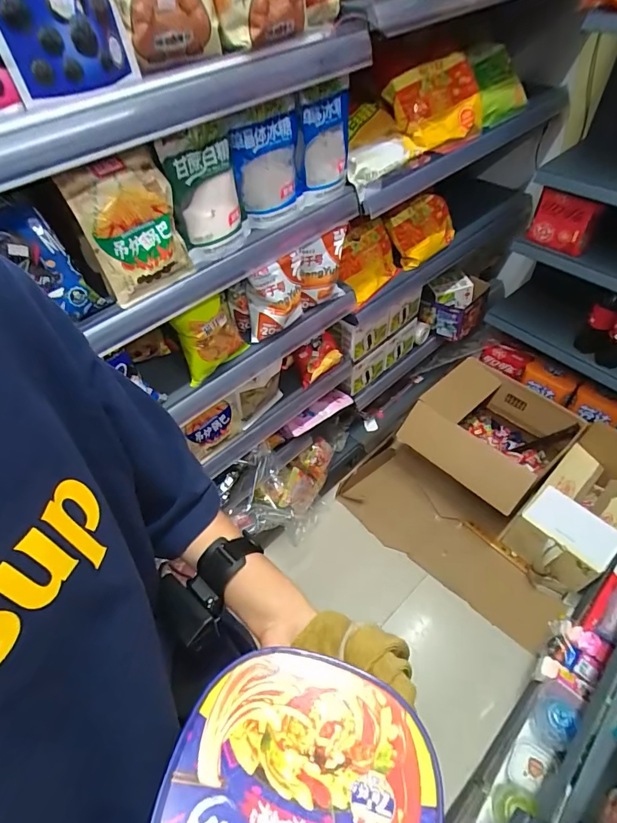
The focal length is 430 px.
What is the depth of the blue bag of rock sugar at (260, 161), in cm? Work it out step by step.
Edges: (262, 104), (266, 226)
Actual span ≈ 20.9 cm
Apparent span = √((266 − 262)² + (226 − 104)²) = 122 px
Depth = focal length × actual span / apparent span = 430 × 20.9 / 122 = 73.7 cm
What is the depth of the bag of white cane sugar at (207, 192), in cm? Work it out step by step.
Edges: (188, 129), (225, 256)
Actual span ≈ 20.9 cm
Apparent span = √((225 − 188)² + (256 − 129)²) = 132 px
Depth = focal length × actual span / apparent span = 430 × 20.9 / 132 = 68.1 cm
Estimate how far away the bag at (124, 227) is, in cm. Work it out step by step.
Edges: (100, 161), (165, 287)
Actual span ≈ 20.5 cm
Apparent span = √((165 − 100)² + (287 − 161)²) = 142 px
Depth = focal length × actual span / apparent span = 430 × 20.5 / 142 = 62.1 cm
